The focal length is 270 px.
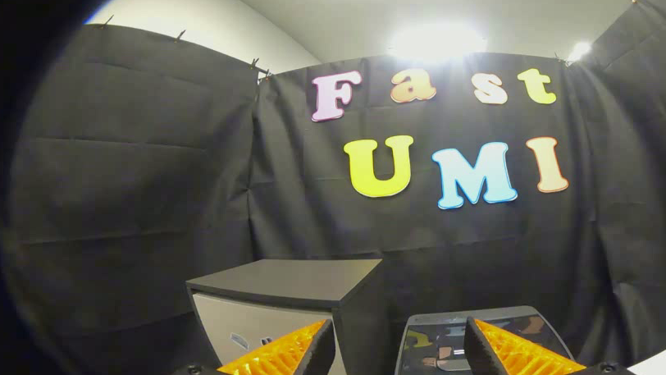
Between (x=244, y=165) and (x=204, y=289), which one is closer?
(x=204, y=289)

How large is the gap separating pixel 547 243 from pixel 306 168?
116.5 cm

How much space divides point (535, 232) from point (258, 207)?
4.085ft

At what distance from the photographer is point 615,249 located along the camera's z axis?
1.904ft

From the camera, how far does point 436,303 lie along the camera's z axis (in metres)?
0.993

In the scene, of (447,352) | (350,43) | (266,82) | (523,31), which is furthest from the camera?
(350,43)

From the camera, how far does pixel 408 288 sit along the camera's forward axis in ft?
3.448

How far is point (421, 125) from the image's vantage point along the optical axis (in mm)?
1189

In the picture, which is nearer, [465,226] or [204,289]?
[204,289]

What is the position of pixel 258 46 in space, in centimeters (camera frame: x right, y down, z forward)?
(-73.0, -138.5, 195.5)

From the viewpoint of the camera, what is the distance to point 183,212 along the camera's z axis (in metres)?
0.980

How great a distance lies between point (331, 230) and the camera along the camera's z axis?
1.198m

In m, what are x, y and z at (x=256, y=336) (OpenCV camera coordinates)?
(-0.163, 0.300, 0.411)

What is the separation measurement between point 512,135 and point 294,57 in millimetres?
2334

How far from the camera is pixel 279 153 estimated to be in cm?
129.0

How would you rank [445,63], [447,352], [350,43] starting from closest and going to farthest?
[447,352] → [445,63] → [350,43]

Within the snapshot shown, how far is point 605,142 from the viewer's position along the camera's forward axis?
708mm

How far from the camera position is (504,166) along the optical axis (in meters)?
0.984

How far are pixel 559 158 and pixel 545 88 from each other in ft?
1.557

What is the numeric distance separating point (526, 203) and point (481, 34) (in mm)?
2406

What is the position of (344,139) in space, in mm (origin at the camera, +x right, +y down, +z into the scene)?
(49, -264, 1288)

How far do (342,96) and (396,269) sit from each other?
101.4 centimetres
